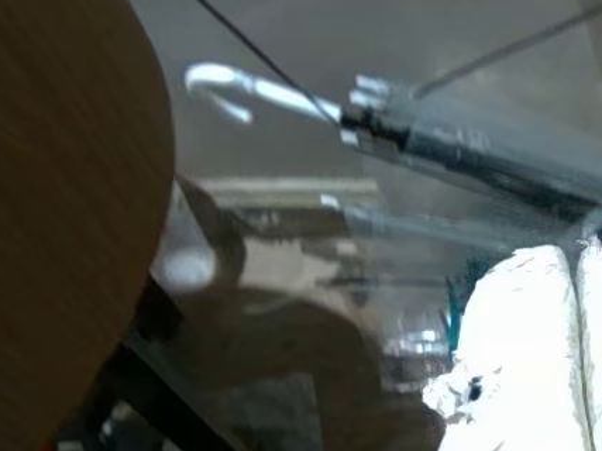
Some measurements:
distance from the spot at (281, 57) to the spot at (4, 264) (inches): 18
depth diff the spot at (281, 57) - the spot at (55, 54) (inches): 16
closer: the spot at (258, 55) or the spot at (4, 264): spot at (4, 264)
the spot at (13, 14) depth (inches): 12
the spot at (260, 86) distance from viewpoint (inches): 28
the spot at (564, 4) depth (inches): 25
